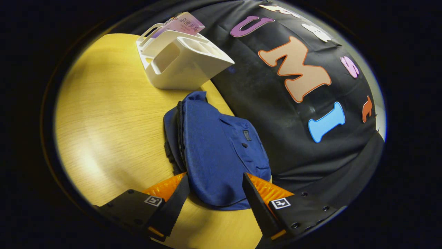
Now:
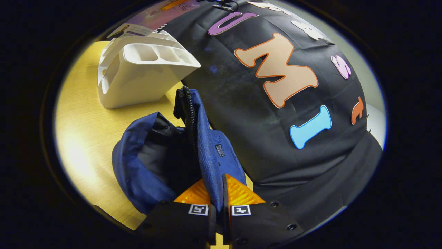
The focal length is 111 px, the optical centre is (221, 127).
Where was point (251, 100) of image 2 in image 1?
[274, 95]
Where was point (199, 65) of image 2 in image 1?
[233, 62]
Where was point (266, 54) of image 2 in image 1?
[285, 55]
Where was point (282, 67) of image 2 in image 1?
[300, 67]
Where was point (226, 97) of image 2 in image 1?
[252, 92]
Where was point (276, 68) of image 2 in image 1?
[294, 68]
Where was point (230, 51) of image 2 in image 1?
[254, 51]
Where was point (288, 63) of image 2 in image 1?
[304, 63]
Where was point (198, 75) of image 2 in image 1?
[225, 73]
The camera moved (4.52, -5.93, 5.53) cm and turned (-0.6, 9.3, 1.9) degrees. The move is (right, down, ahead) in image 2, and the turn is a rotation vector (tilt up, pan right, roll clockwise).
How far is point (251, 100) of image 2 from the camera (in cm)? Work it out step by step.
Match in image 1: (274, 95)
Lens distortion: too large to triangulate
Estimated depth ≈ 49.8 cm
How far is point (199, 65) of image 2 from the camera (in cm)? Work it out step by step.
Match in image 1: (233, 62)
Lens distortion: too large to triangulate
Estimated depth ≈ 25.5 cm
